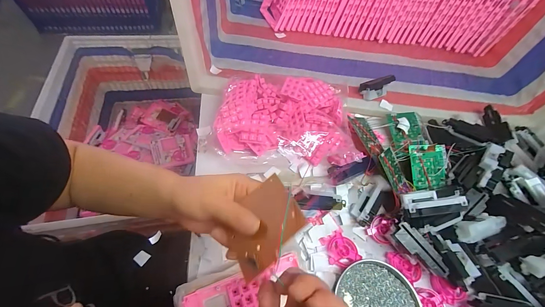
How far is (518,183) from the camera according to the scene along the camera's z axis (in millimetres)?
426

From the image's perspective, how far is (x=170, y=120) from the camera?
1160 mm

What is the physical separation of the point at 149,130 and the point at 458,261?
116.2 centimetres

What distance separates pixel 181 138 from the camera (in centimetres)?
106.6

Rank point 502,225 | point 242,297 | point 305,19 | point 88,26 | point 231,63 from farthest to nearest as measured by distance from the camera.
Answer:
point 88,26, point 305,19, point 231,63, point 502,225, point 242,297

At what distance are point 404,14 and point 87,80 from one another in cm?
130.0

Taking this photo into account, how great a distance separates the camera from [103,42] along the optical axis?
1.013 m

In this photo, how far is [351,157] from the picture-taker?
1.516 ft

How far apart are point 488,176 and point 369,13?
1.637ft

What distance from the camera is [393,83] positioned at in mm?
578

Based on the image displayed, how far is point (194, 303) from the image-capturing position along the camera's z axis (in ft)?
1.036

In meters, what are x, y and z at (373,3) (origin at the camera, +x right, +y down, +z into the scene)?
(0.272, -0.403, 0.627)

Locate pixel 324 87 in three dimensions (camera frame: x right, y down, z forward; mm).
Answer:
(109, -139, 489)

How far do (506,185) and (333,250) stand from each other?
1.189 feet

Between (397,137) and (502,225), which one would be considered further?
(397,137)

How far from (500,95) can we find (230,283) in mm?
784

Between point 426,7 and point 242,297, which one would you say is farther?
point 426,7

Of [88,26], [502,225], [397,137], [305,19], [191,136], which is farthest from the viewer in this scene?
[88,26]

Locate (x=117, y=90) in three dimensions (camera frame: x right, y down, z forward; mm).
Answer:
(-818, -332, 1236)

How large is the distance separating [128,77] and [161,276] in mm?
1081

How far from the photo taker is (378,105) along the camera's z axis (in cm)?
55.3

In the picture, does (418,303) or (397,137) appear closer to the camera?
(418,303)

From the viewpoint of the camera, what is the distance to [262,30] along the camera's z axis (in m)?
0.704
